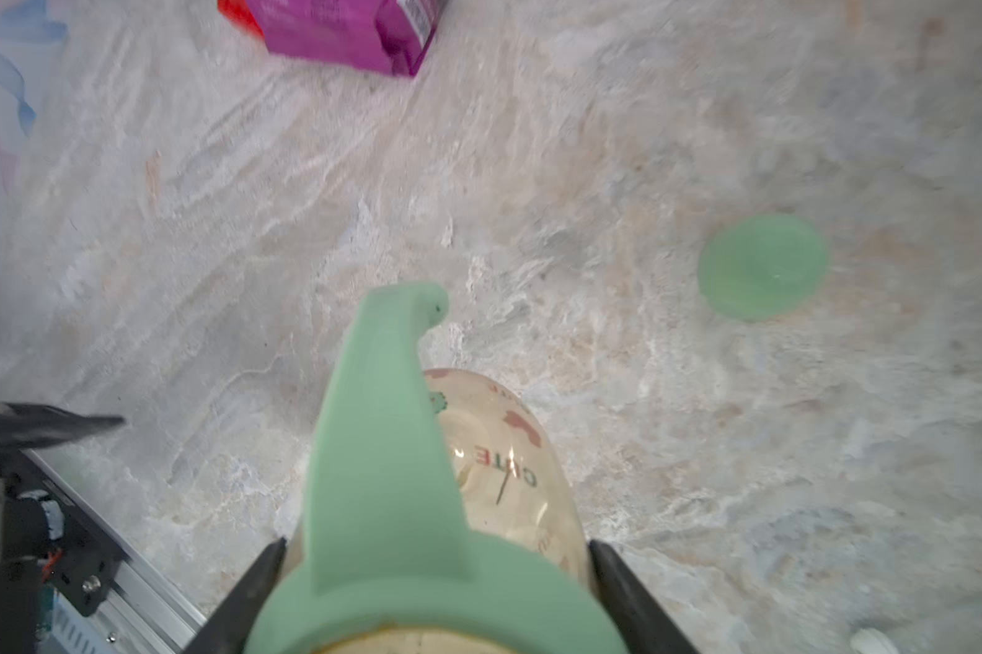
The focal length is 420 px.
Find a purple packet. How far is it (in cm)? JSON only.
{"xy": [347, 15], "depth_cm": 28.6}
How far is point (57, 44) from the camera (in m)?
0.457
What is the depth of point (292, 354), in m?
0.357
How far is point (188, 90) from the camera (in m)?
0.403
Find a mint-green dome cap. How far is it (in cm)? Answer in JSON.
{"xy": [762, 265], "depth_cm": 27.0}
